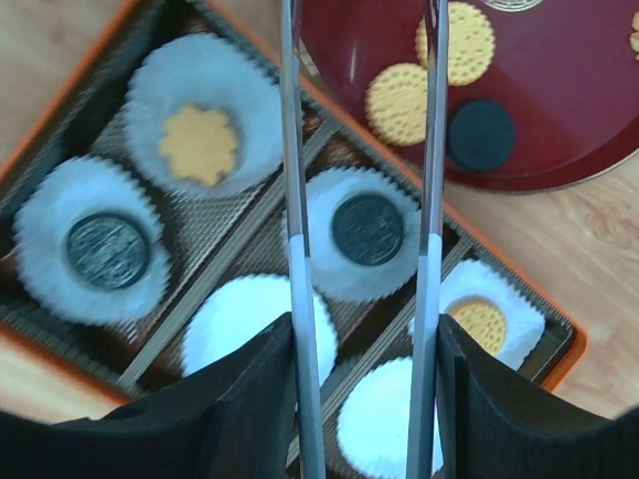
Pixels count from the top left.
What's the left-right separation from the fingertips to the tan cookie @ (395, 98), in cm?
1.1 cm to the right.

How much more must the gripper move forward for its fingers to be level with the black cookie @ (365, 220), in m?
0.133 m.

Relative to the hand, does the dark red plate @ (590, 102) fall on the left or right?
Right.

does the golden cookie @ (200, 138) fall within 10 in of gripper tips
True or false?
True.

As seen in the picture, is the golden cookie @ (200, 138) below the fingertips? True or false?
False.

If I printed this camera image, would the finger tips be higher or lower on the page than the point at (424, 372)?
Higher.

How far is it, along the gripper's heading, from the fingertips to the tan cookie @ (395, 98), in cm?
18.2 cm.

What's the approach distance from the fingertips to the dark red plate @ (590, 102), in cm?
21.3 cm.

